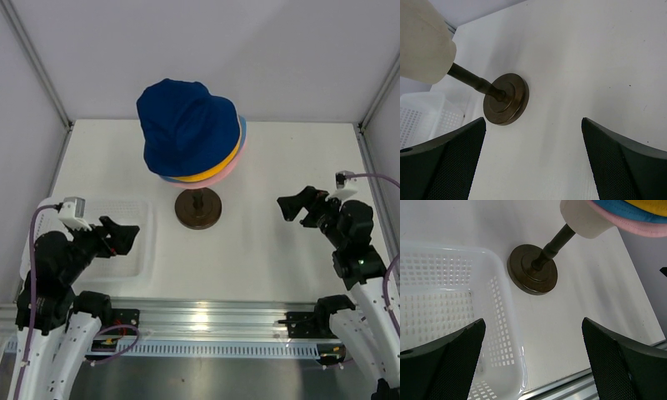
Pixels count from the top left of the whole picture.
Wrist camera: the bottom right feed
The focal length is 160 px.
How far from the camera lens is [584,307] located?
20.47 inches

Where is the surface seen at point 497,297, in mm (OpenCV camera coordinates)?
(-68, -7, 298)

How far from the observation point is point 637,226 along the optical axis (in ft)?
0.650

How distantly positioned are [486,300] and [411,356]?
268mm

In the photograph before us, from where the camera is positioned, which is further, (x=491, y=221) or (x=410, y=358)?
(x=491, y=221)

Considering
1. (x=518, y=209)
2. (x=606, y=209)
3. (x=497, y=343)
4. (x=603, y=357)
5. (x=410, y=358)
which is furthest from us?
(x=518, y=209)

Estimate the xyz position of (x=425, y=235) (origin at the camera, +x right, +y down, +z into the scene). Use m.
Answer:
(-0.241, -0.145, 0.356)

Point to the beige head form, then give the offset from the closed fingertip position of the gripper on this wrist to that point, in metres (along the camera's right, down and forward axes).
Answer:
(583, 219), offset (0.074, -0.139, 0.090)

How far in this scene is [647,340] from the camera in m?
0.623

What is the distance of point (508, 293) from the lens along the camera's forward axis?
289 millimetres

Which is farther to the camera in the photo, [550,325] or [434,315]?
[550,325]

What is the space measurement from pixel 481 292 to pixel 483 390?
0.183 meters

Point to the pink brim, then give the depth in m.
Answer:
(634, 226), 0.197 m

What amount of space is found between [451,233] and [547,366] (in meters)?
0.393

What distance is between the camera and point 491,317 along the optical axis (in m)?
0.315

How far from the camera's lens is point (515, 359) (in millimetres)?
262

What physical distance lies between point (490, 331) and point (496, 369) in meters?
0.073

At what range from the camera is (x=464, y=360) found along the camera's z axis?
0.104 metres

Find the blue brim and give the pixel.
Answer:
(610, 206)

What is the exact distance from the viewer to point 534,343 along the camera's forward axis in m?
0.394
